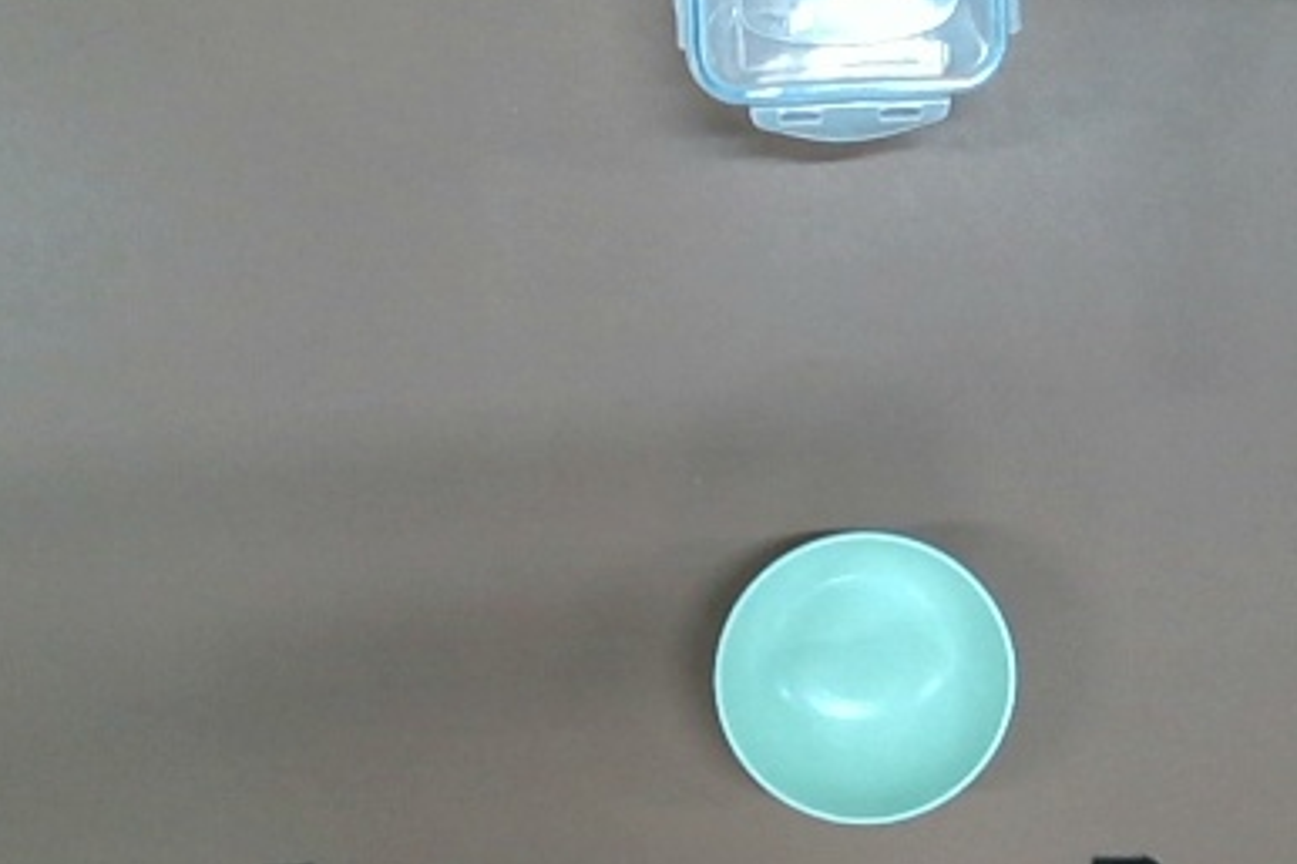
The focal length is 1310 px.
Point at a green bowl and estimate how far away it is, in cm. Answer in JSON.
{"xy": [865, 677], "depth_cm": 63.5}
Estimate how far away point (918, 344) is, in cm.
62.1
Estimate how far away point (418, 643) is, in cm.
63.9
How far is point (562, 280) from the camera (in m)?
0.617
